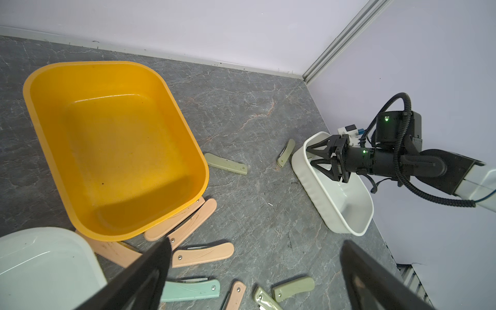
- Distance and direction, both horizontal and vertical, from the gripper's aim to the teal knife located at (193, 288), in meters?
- Left by 0.083 metres, down by 0.195 metres.
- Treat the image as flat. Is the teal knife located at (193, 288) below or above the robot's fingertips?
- Below.
